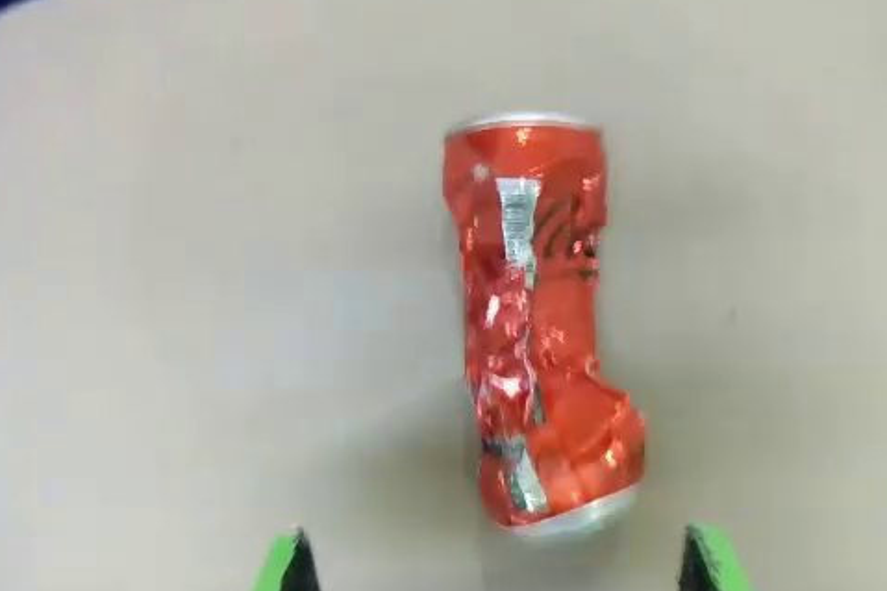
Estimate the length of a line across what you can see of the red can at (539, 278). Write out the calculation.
Real size: about 12.6 cm
Opposite edges: (520, 113), (570, 531)
Size in the image = sqrt((570 - 520)^2 + (531 - 113)^2) = 421 px
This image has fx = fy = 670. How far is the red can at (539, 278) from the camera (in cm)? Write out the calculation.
Depth = focal length * real size / size in the image = 670 * 12.6 / 421 = 20.1 cm
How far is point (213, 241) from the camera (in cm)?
23.4
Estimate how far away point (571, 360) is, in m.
0.204
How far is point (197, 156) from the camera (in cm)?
23.2
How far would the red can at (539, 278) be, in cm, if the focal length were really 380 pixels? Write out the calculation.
Depth = focal length * real size / size in the image = 380 * 12.6 / 421 = 11.4 cm
